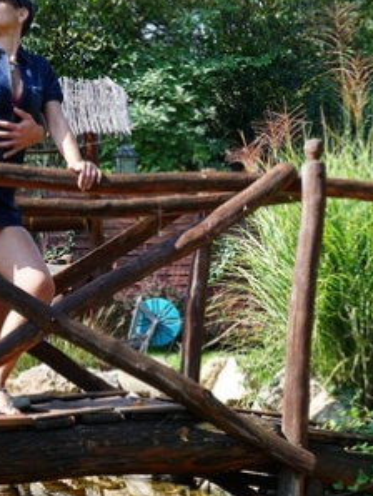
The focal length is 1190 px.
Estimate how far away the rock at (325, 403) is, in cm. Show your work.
Opposite edges: (318, 380), (318, 425)
True span ≈ 22.8 cm
Span in pixels = 425 − 380 = 45 px
Distance from the camera = focal length × true span / span in pixels = 1190 × 22.8 / 45 = 602.9 cm
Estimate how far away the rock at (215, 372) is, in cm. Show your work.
Opposite edges: (222, 354), (205, 388)
True span ≈ 25.3 cm
Span in pixels = √((222 − 205)² + (388 − 354)²) = 38 px
Distance from the camera = focal length × true span / span in pixels = 1190 × 25.3 / 38 = 792.3 cm
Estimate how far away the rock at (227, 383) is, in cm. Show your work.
Opposite edges: (230, 356), (230, 404)
True span ≈ 29.3 cm
Span in pixels = 404 − 356 = 48 px
Distance from the camera = focal length × true span / span in pixels = 1190 × 29.3 / 48 = 726.4 cm
